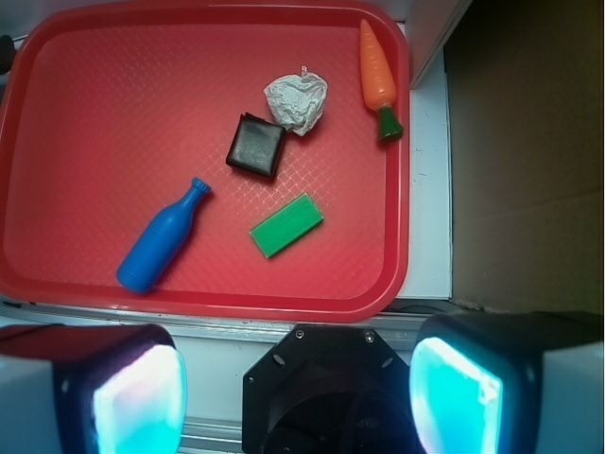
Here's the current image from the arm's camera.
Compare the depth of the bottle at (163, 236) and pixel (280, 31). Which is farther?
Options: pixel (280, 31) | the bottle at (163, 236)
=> pixel (280, 31)
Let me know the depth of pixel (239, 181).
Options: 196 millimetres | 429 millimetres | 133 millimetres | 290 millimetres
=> 290 millimetres
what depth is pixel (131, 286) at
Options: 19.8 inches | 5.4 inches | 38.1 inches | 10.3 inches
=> 10.3 inches
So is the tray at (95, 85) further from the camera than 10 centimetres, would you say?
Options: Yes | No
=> Yes
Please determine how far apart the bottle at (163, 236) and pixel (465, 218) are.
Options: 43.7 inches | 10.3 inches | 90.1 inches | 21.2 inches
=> 10.3 inches
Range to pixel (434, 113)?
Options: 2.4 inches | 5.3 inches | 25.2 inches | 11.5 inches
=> 11.5 inches
